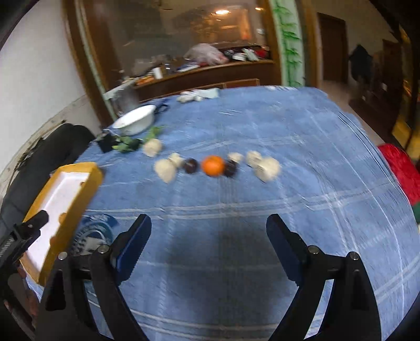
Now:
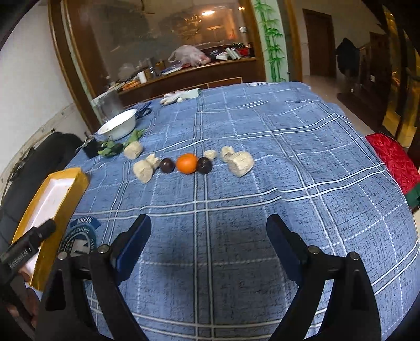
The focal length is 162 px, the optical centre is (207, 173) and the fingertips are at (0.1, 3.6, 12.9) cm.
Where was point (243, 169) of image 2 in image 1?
[268, 175]
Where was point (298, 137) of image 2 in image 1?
[318, 145]
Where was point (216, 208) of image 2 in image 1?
[243, 212]
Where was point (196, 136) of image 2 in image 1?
[218, 137]
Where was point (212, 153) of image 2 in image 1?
[238, 156]
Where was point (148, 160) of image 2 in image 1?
[171, 159]
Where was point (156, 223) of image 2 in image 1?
[180, 225]
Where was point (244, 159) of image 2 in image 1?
[269, 165]
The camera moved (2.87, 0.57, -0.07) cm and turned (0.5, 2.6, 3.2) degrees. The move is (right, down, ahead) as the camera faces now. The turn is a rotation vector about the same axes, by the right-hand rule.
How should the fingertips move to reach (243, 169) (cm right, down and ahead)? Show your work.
Match in image 1: (268, 175)
Lens distortion: too large to triangulate
Depth ≈ 22.2 cm
Right of the camera = (x - centre x) * depth / focal length = (243 - 207) * 22.2 / 162 = 4.9 cm
Down from the camera = (y - centre y) * depth / focal length = (169 - 173) * 22.2 / 162 = -0.5 cm
Offset = (right, down, depth) - fingertips = (4.9, -0.5, 22.2) - (0.1, 3.6, 12.9) = (4.8, -4.1, 9.3) cm
Would closing now pinch that exact spot? no
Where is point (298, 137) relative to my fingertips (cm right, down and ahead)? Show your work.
Match in image 1: (318, 145)
Lens distortion: too large to triangulate
Depth ≈ 27.2 cm
Right of the camera ≈ 17.4 cm
Down from the camera ≈ -7.0 cm
Offset = (right, down, depth) - fingertips = (17.4, -7.0, 27.2) - (0.1, 3.6, 12.9) = (17.3, -10.6, 14.3) cm
Would closing now pinch that exact spot? no
